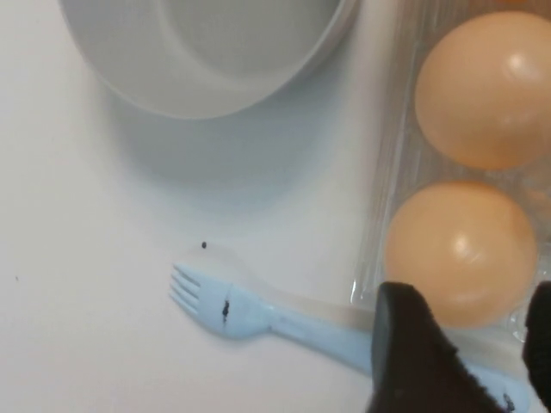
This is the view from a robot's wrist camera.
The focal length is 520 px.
The surface at <185, 379> or the surface at <0, 212>, farther from camera?
the surface at <0, 212>

Tell me the distance between the camera and the surface at <33, 211>.
0.297 meters

What's the 3D distance the surface at <190, 40> to the surface at <256, 329>?
0.132 meters

What's the z-distance of the surface at <344, 111> from the camera?
0.207 meters

How far does the surface at <256, 329> lie from the point of view of this shot?
0.235 meters

